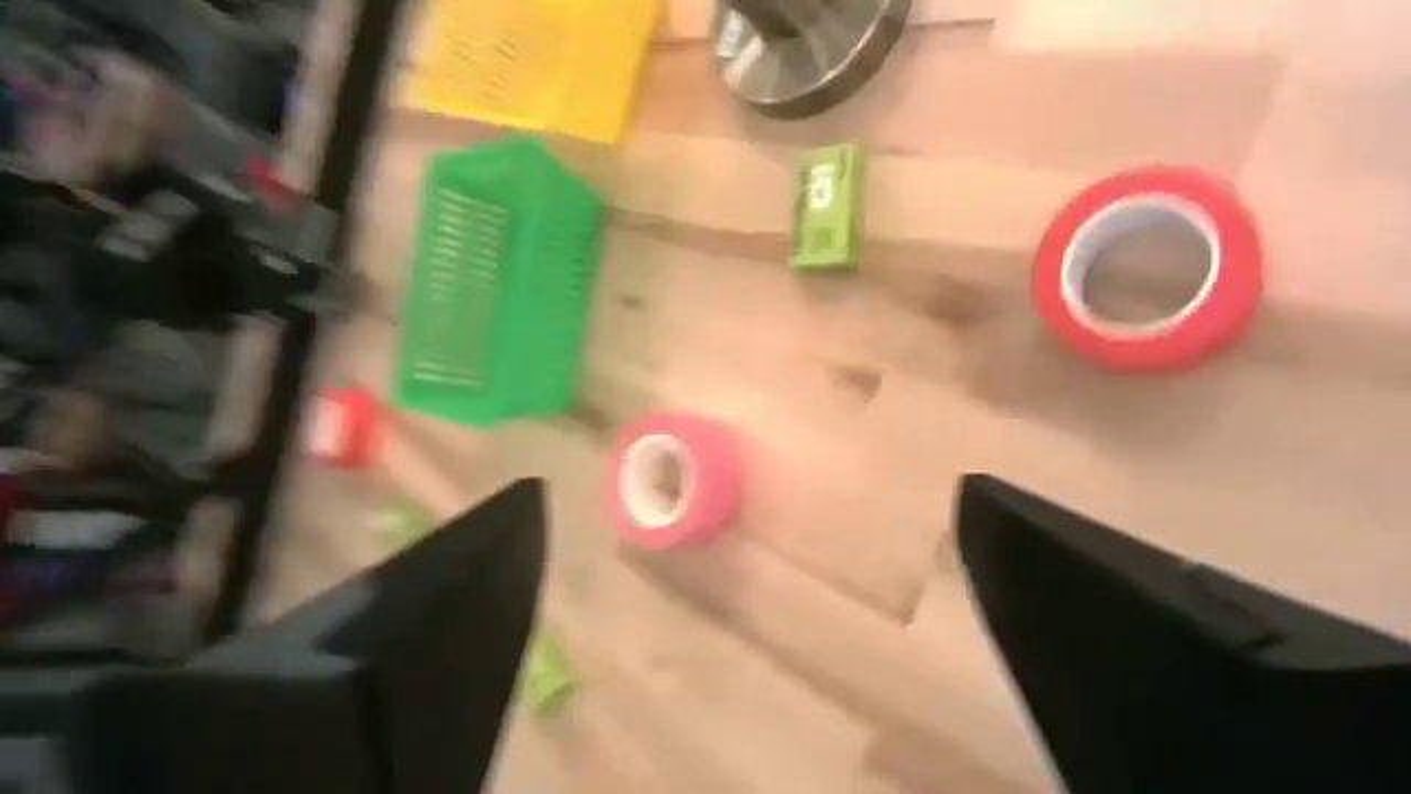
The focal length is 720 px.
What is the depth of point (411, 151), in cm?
55.4
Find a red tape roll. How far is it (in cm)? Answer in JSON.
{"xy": [1158, 195], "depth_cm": 22.0}
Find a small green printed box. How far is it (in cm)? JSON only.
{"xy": [830, 168], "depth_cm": 30.0}
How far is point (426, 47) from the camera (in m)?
0.44
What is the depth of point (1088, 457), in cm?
24.1
